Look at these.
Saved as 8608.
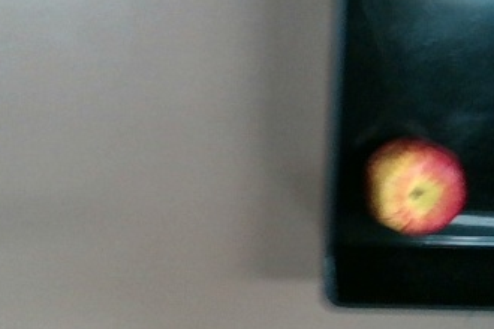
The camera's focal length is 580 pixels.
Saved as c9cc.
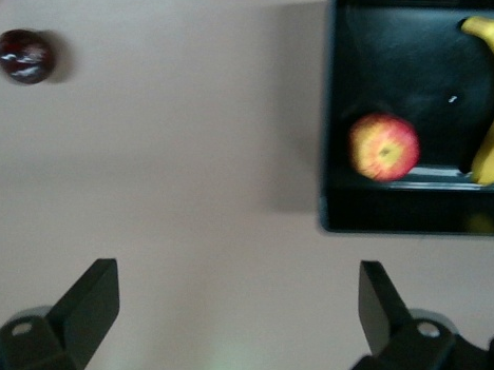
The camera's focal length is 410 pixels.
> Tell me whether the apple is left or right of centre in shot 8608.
right
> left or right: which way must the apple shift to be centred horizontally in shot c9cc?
left
